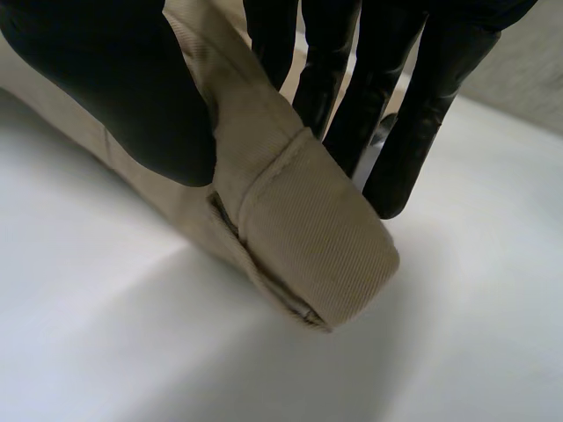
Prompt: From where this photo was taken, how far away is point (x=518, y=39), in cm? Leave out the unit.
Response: 54.1

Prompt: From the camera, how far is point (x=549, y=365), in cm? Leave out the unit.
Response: 14.1

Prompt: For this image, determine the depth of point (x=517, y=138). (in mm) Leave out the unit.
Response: 437

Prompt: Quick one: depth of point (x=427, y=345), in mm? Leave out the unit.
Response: 136

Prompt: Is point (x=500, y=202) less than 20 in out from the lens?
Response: Yes.

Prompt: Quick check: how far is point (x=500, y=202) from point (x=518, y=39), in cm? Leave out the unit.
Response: 44.0

